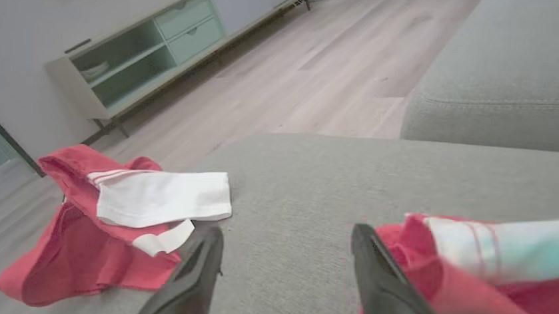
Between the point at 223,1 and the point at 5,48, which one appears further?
the point at 223,1

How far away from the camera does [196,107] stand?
6.490 feet

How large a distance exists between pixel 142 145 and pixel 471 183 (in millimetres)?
1779

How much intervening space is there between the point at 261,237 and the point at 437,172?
0.519 ft

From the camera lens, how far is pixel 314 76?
1.682m

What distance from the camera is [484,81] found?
42.7 centimetres

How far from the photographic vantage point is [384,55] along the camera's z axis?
5.214ft

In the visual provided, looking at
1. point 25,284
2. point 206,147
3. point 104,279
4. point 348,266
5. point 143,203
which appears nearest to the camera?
point 348,266

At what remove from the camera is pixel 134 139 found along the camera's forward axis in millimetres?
1911

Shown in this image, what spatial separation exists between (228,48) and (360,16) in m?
1.136

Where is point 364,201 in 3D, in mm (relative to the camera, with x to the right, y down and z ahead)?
(71, 37, 273)

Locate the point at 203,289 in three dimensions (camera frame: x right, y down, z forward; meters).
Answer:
(-0.020, 0.035, 0.082)

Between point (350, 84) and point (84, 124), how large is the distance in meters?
1.647

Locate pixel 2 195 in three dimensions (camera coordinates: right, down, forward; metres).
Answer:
(-1.742, 0.235, 2.022)

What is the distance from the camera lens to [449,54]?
52.3 centimetres

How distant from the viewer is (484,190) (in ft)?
0.779

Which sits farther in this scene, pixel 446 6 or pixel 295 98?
pixel 446 6

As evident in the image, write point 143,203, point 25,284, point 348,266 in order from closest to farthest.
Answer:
point 348,266, point 25,284, point 143,203

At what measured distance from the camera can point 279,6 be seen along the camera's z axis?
280.3cm

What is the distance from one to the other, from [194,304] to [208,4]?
8.219 feet

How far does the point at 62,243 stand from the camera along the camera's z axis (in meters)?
0.298

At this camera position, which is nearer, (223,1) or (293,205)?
(293,205)

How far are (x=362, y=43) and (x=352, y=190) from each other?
1.699m
